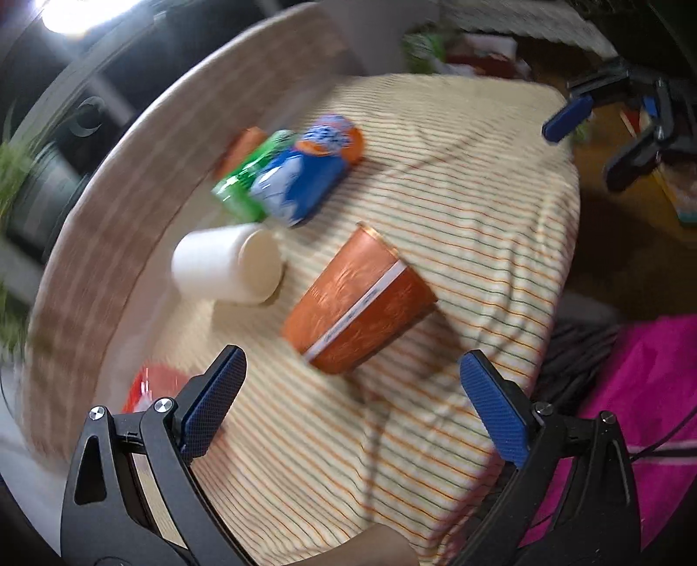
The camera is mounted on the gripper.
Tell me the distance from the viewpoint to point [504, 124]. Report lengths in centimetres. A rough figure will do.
25 centimetres
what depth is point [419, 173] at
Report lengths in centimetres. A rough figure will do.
26 centimetres
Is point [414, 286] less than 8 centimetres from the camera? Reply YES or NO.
NO
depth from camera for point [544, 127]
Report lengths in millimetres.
144 millimetres
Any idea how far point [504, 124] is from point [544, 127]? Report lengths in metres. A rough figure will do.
0.13 metres
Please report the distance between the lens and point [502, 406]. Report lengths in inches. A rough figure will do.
3 inches
